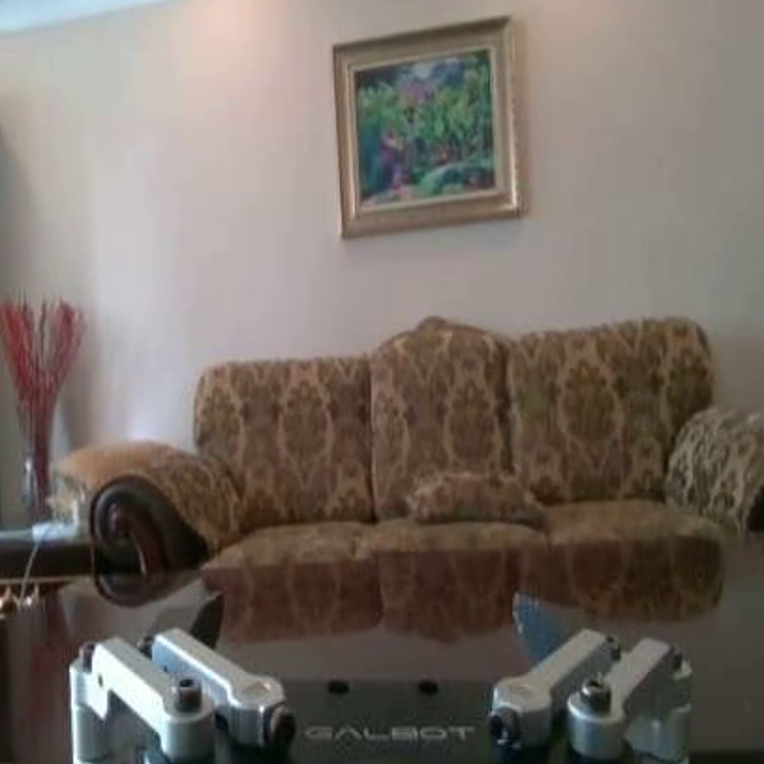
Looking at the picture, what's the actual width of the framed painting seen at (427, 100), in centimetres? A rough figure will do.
around 78 cm
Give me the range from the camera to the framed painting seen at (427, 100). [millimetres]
around 2711 mm
